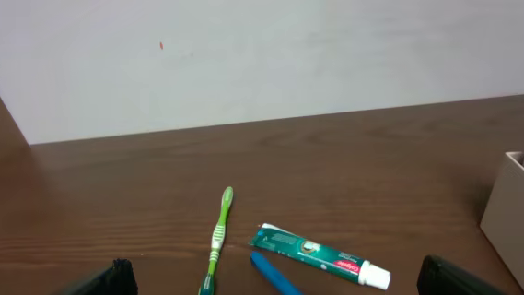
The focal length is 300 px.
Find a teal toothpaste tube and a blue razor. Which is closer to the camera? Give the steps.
Teal toothpaste tube: at (273, 239), depth ≈ 31.6 cm
Blue razor: at (276, 277), depth ≈ 27.2 cm
Comparison: 27.2 < 31.6
Closer to the camera: blue razor
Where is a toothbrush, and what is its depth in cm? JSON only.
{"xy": [206, 289], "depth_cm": 27.4}
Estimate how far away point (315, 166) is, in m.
0.450
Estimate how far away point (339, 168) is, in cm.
43.8
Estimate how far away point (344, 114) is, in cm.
59.6
